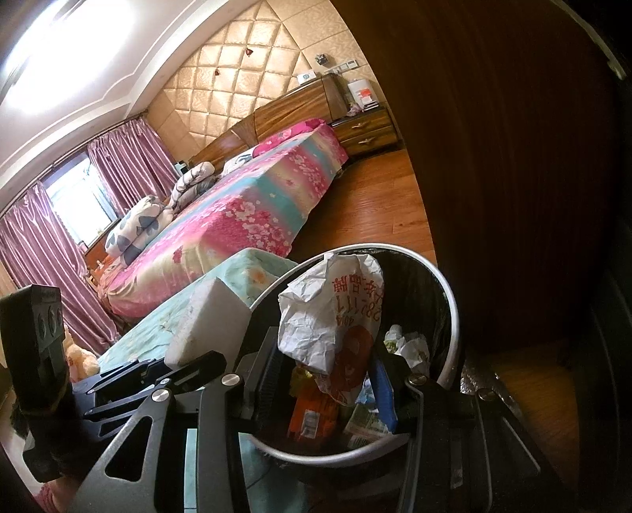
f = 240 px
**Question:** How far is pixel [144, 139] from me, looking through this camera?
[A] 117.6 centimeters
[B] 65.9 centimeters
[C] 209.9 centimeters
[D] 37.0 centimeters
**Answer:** [C]

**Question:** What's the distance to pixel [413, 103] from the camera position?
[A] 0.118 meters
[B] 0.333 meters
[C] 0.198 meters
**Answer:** [C]

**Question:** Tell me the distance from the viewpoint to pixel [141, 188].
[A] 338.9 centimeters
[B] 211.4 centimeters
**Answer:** [B]

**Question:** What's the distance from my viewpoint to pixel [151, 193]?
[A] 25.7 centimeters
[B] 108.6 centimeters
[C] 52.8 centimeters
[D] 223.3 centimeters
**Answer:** [D]

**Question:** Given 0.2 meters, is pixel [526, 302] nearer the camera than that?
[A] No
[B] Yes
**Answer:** [A]

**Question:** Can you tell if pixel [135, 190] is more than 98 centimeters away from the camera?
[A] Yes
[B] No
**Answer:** [A]

